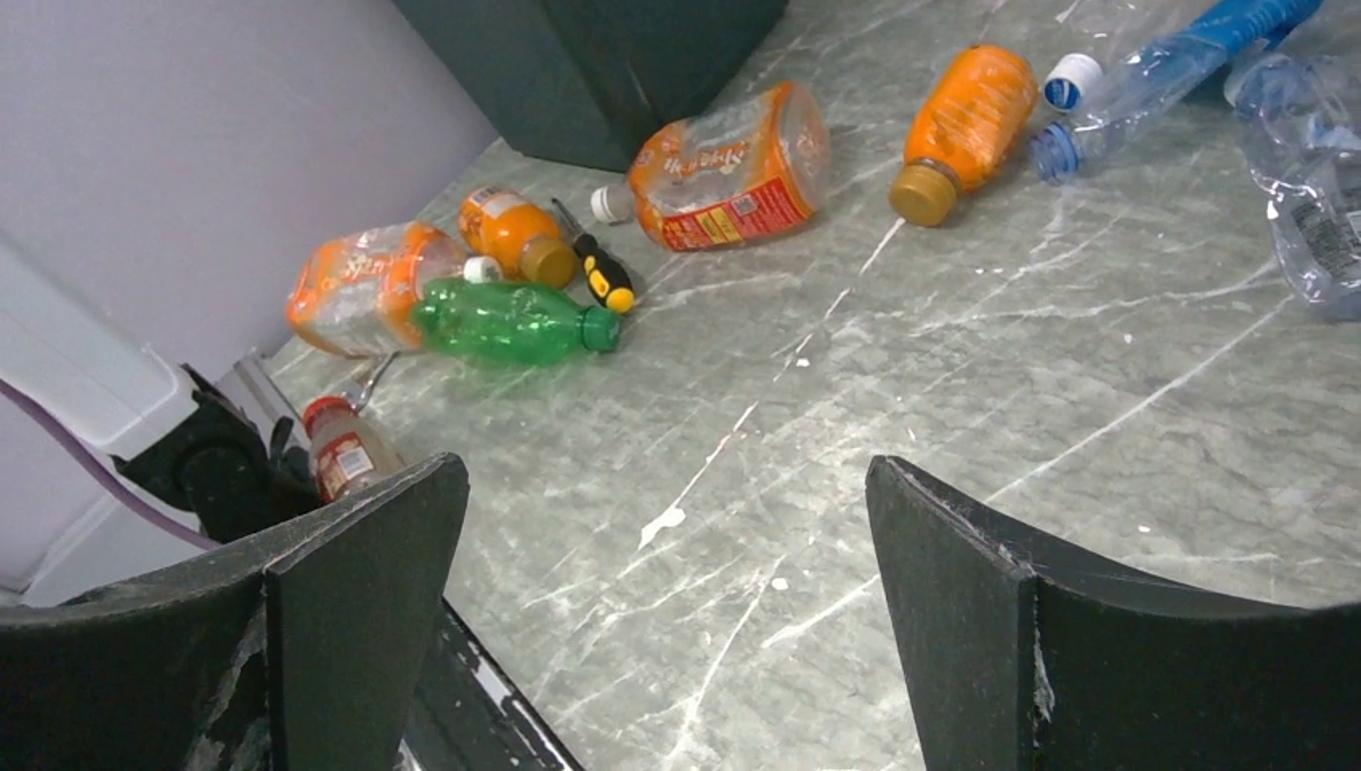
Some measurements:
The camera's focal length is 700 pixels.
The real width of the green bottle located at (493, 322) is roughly 58 mm.
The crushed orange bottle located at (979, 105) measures 59 mm across.
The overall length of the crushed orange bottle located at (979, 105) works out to 123 mm.
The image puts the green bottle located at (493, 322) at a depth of 511 mm.
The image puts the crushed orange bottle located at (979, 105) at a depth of 437 mm.
